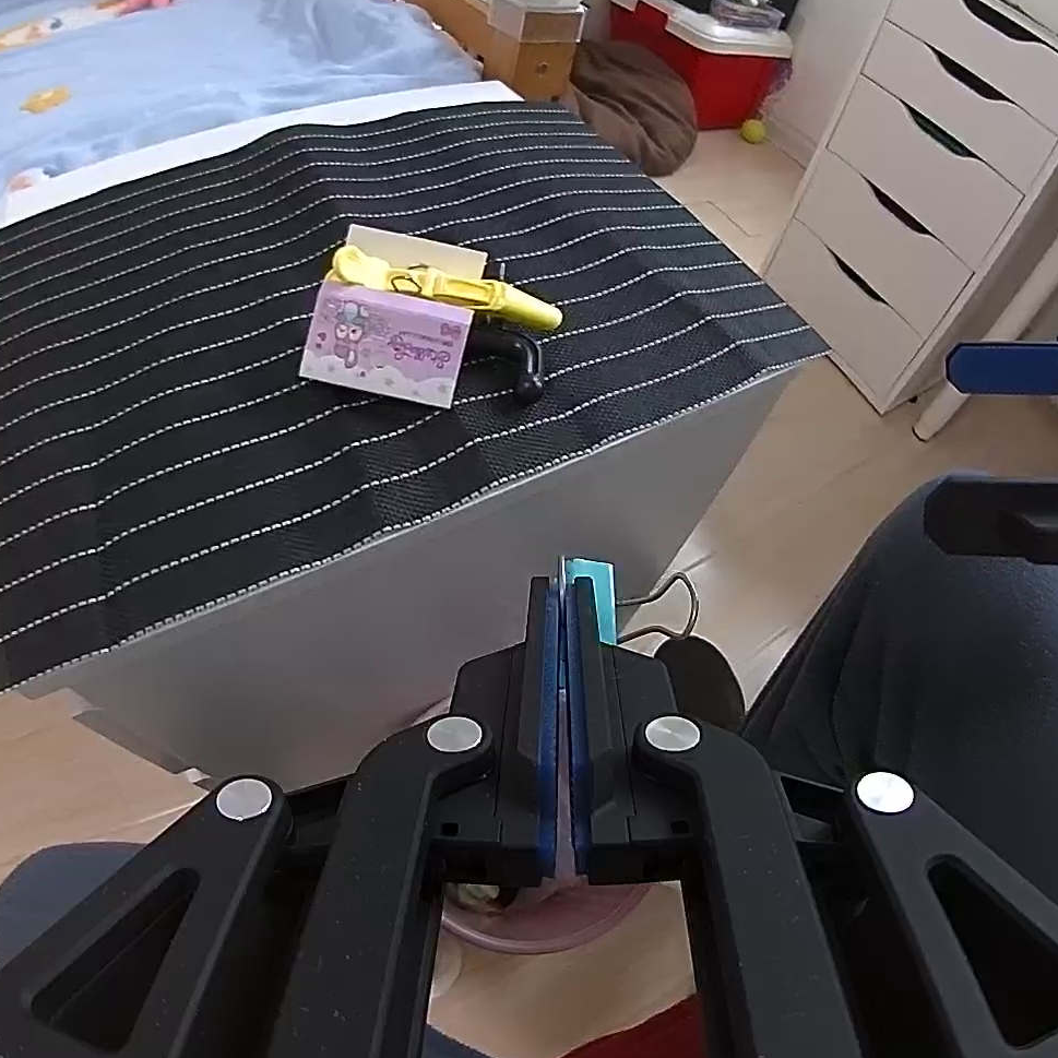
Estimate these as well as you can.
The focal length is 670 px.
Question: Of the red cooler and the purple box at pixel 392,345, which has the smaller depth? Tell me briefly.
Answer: The nearer one is the purple box.

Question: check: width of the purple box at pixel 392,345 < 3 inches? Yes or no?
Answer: Yes

